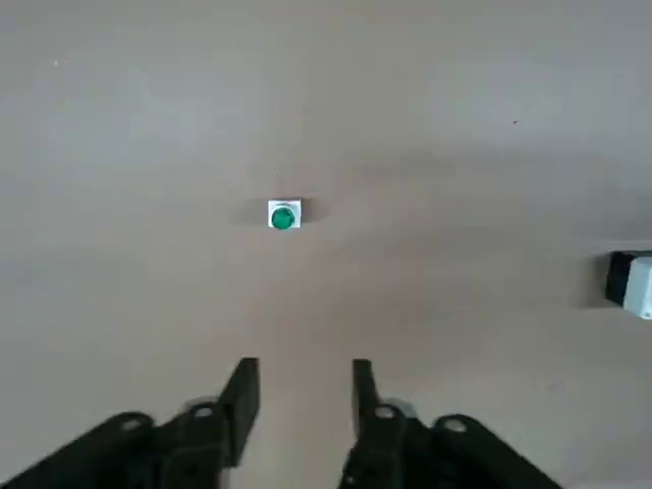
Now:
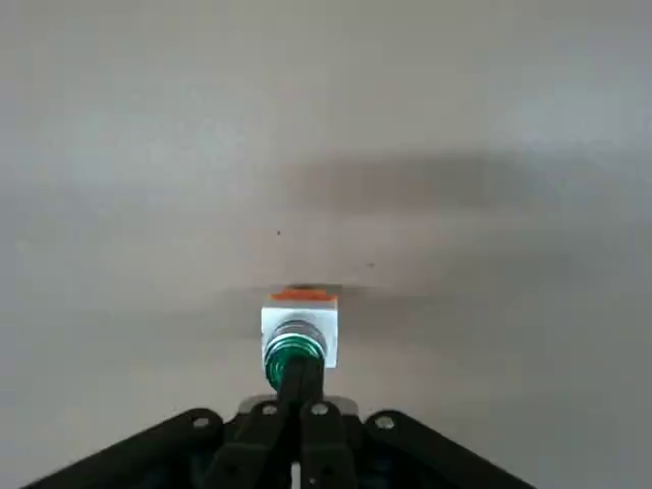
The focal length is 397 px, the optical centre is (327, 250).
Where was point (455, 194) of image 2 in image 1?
[355, 154]
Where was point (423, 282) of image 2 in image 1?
[341, 196]
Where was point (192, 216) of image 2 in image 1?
[234, 164]
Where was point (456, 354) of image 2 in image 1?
[358, 231]
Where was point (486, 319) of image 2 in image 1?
[372, 214]
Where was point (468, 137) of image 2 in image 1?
[360, 128]
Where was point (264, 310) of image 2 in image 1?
[269, 201]
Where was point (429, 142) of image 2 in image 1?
[342, 130]
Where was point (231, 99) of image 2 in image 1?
[253, 110]
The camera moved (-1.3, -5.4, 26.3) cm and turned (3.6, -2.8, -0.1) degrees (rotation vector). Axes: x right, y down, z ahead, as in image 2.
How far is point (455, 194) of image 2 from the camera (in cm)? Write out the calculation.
Same point in image 1: (355, 154)
Lens distortion: small
Corrected for the turn = (355, 154) rotated by (-3.6, 2.8, 0.1) degrees = (374, 180)
Disparity in x = 374 - 455 = -81 px
Pixels from centre = 374 - 327 = 47 px
Depth = (focal length * move right - pixels from centre * move ahead) / disparity = (397 * (-1.3) - 47 * 26.3) / (-81) = (-516.1 - 1236.1) / (-81) = -1752.2 / (-81) = 21.6 cm
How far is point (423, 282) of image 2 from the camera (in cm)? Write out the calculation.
Same point in image 1: (341, 196)
Lens distortion: small
Corrected for the turn = (341, 196) rotated by (-3.6, 2.8, 0.1) degrees = (360, 221)
Disparity in x = 360 - 423 = -63 px
Pixels from centre = 360 - 327 = 33 px
Depth = (focal length * move right - pixels from centre * move ahead) / disparity = (397 * (-1.3) - 33 * 26.3) / (-63) = (-516.1 - 867.9) / (-63) = -1384 / (-63) = 22.0 cm
